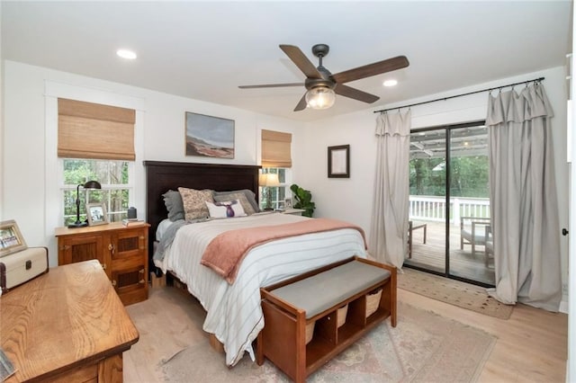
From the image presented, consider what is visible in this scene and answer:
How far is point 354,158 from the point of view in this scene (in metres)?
4.56

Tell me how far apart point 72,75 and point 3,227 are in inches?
97.7

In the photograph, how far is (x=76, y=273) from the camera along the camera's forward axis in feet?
3.99

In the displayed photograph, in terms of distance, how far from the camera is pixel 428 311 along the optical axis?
2.71 m

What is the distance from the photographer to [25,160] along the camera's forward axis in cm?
270

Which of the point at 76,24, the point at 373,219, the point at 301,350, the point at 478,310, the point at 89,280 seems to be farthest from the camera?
the point at 373,219

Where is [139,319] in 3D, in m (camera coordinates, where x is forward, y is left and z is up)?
(2.53, 1.42, -1.23)

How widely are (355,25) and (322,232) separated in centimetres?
174

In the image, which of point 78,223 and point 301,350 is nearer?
point 301,350

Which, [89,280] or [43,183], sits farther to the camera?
[43,183]

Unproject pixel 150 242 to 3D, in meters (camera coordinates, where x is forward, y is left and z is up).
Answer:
(3.42, 1.77, -0.66)

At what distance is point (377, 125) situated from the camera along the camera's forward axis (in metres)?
4.14

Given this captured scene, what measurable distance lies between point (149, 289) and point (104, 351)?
2.87 m

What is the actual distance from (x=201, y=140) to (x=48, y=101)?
170 cm

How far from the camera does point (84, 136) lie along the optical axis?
2.99 m

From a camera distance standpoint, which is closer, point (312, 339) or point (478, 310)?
point (312, 339)

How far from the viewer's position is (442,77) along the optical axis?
304 cm

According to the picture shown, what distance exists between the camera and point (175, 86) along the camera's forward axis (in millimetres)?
3332

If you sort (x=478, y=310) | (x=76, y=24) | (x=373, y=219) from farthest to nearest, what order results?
(x=373, y=219) → (x=478, y=310) → (x=76, y=24)

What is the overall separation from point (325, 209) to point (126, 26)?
396cm

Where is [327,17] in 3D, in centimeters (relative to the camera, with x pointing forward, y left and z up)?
(191, -28, 126)

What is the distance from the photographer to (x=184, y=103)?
3754 mm

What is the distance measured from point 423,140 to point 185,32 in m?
3.34
